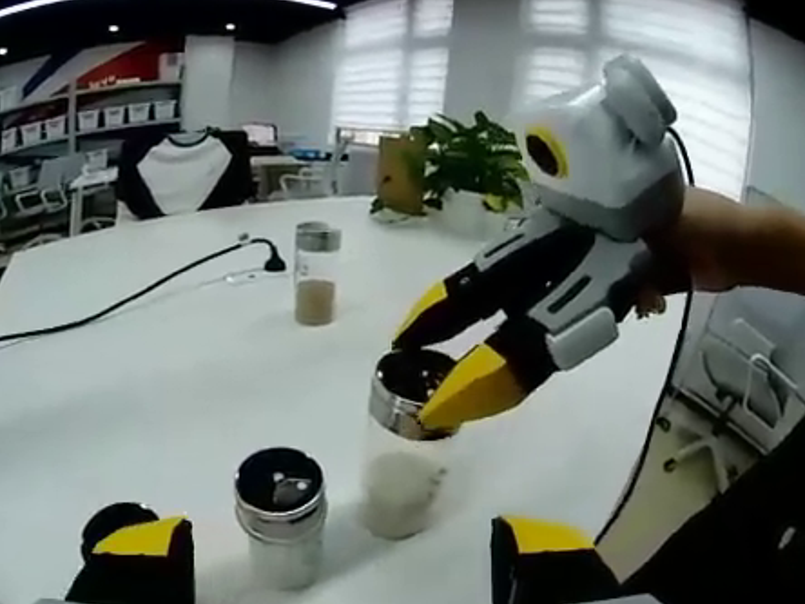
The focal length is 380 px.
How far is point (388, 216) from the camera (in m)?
1.01
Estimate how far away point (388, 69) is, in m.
2.87
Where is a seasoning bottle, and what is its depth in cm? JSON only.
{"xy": [320, 242], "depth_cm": 42.6}
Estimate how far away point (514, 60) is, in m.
1.95
